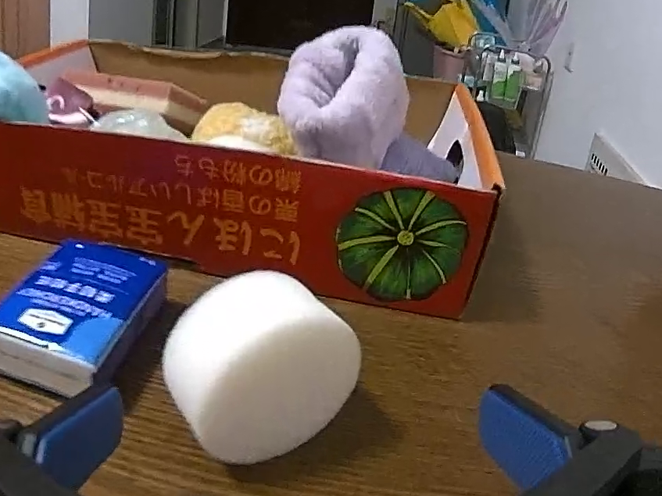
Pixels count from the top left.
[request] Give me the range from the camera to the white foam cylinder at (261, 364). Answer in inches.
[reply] About 6.4 in
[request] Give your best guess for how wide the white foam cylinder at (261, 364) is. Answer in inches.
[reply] About 2.1 in
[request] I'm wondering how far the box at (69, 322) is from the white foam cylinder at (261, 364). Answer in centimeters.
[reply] About 8.5 cm
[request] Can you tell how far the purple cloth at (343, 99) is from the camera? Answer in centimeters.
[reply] About 26.3 cm
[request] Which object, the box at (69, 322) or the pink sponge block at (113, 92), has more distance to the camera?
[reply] The pink sponge block
